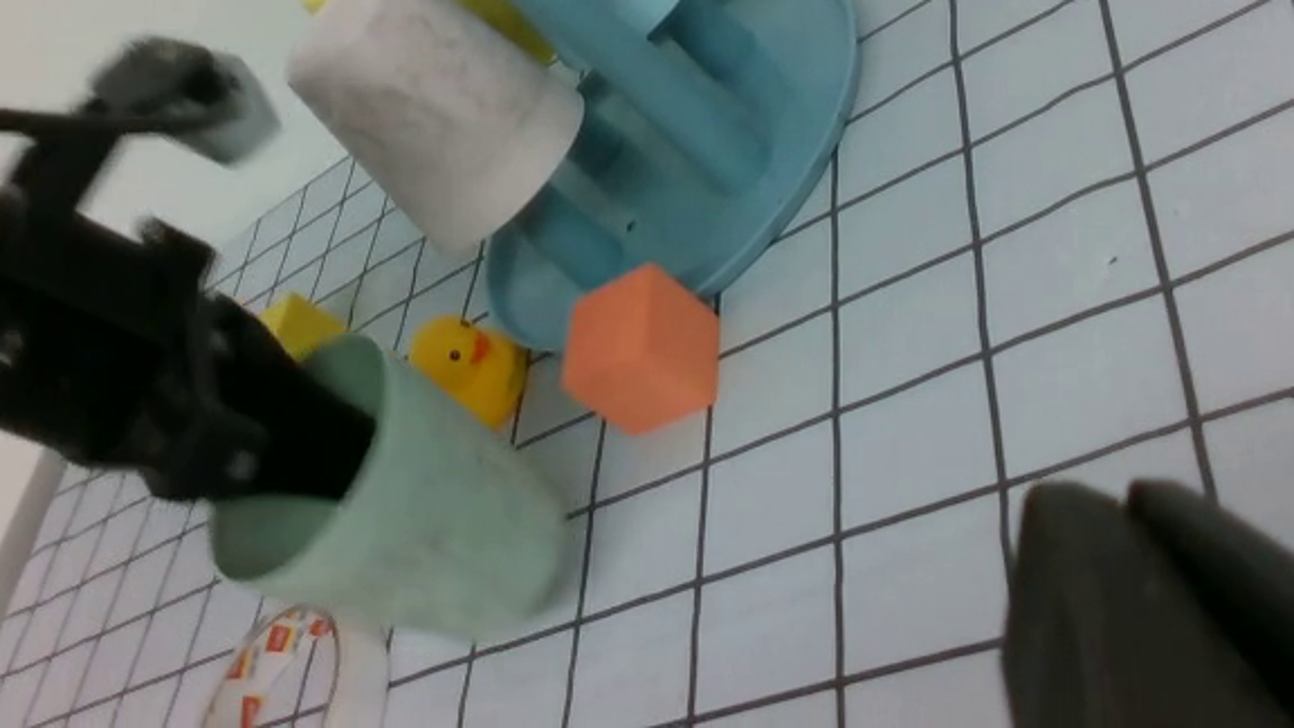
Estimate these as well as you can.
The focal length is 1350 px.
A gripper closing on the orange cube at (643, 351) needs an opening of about 52 millimetres.
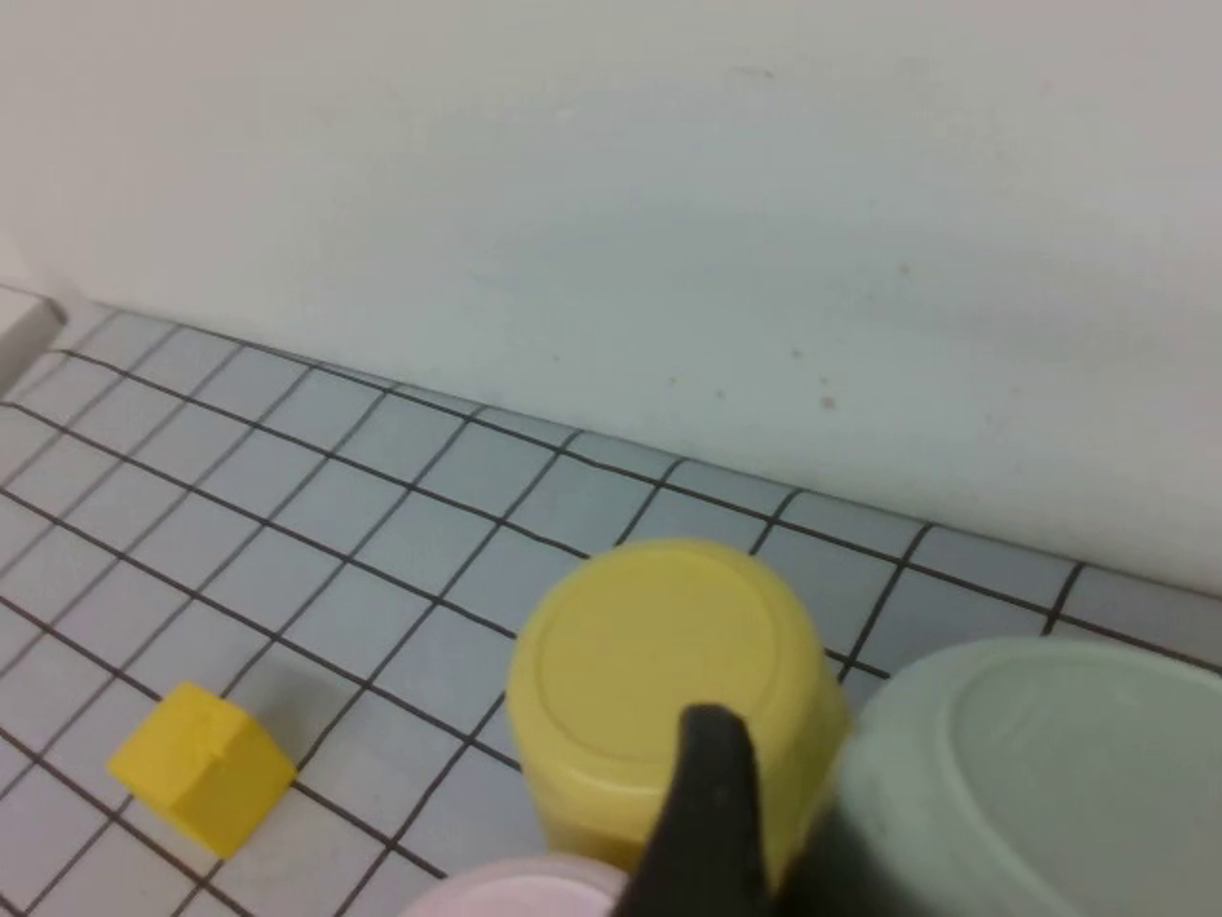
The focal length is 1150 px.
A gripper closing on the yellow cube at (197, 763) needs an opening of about 47 millimetres.
